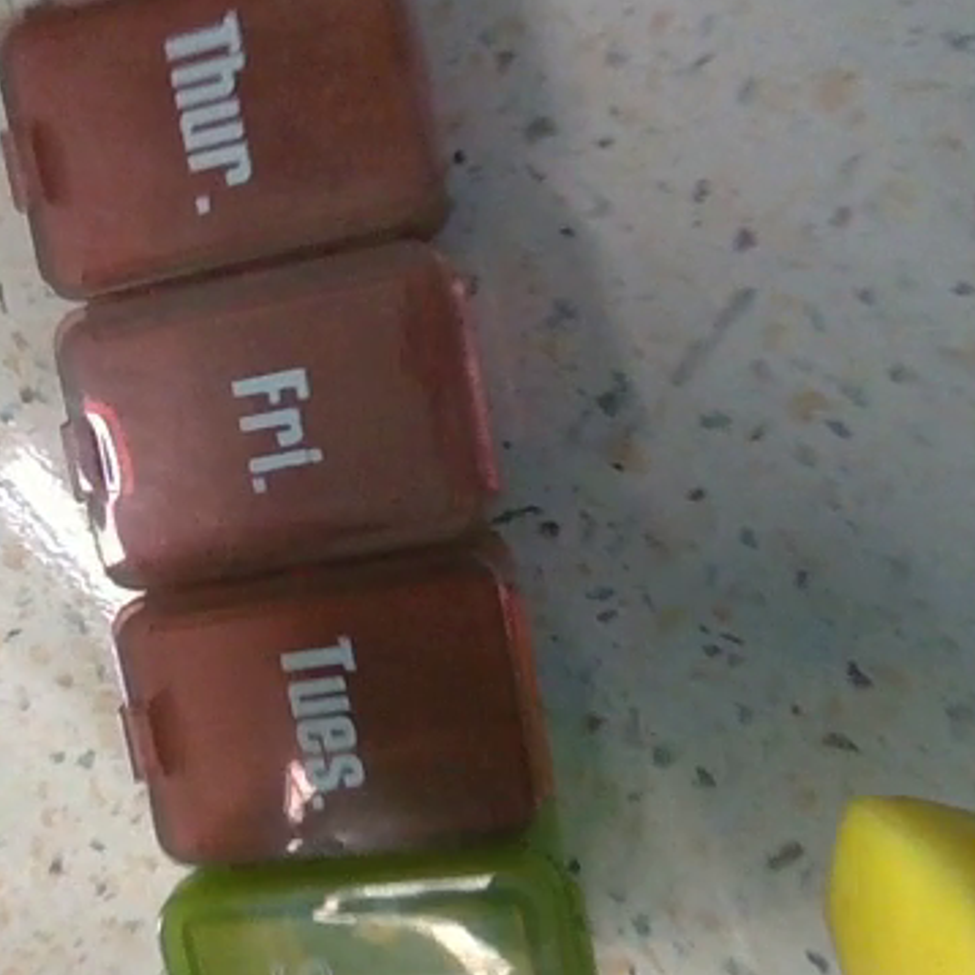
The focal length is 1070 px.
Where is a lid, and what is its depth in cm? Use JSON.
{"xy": [336, 706], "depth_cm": 10.2}
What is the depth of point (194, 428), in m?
0.102
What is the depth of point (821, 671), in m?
0.114
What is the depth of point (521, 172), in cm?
11.4
